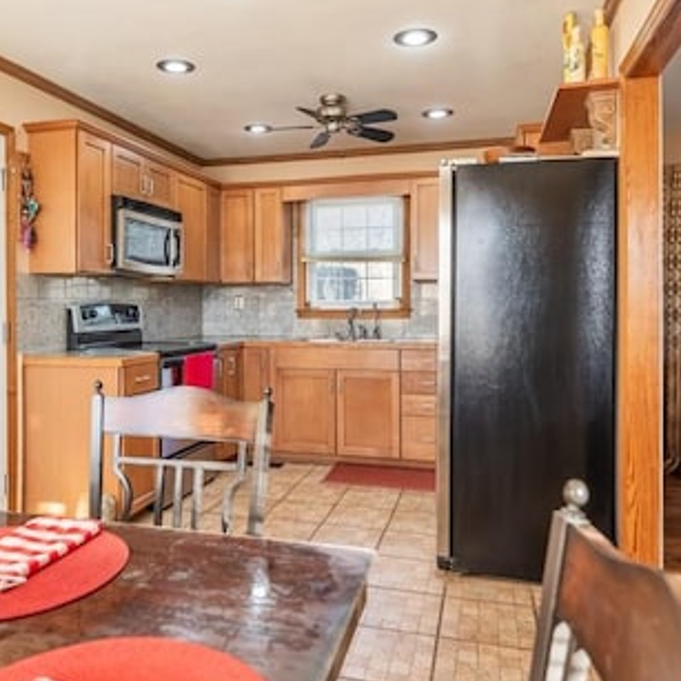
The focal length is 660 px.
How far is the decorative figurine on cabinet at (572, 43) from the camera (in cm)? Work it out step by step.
Edges: (572, 11), (573, 83)
Real span ≈ 27.6 cm
Span in pixels = sqrt((573 - 572)^2 + (83 - 11)^2) = 72 px
Distance = focal length * real span / span in pixels = 660 * 27.6 / 72 = 253.0 cm
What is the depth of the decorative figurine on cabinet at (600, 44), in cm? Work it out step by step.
Edges: (600, 9), (599, 79)
Real span ≈ 27.1 cm
Span in pixels = sqrt((600 - 599)^2 + (79 - 9)^2) = 70 px
Distance = focal length * real span / span in pixels = 660 * 27.1 / 70 = 255.5 cm
